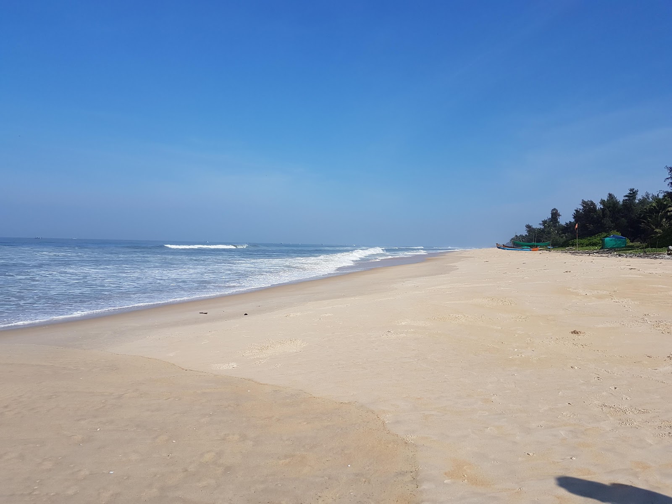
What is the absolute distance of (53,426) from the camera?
4.00 meters

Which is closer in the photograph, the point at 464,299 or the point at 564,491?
the point at 564,491

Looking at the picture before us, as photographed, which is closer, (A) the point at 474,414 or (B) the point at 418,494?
(B) the point at 418,494

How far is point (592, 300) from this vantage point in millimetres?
9625

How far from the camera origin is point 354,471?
317cm

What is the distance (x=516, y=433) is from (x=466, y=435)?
0.48 m

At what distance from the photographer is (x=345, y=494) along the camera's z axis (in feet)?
9.46

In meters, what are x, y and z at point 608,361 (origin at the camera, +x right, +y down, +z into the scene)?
(3.91, 1.58, 5.49)

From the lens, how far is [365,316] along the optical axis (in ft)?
29.3

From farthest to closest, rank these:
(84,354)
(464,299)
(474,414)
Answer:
(464,299), (84,354), (474,414)

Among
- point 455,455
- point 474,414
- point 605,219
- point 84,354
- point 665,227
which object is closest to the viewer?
point 455,455

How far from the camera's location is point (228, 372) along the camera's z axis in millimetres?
5695

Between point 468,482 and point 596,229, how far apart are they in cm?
6823

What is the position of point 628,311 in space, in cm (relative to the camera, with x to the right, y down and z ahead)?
(639, 129, 836)

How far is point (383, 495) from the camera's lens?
113 inches

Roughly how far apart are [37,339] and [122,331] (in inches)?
61.0

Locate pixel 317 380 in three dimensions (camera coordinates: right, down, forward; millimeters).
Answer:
(-258, 1769, 5277)

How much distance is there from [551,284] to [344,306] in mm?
7407

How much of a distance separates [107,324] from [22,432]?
626 cm

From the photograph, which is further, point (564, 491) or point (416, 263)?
point (416, 263)

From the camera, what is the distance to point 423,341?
6758 millimetres

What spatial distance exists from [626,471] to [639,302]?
7985 mm

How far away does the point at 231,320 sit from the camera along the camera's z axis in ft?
31.4
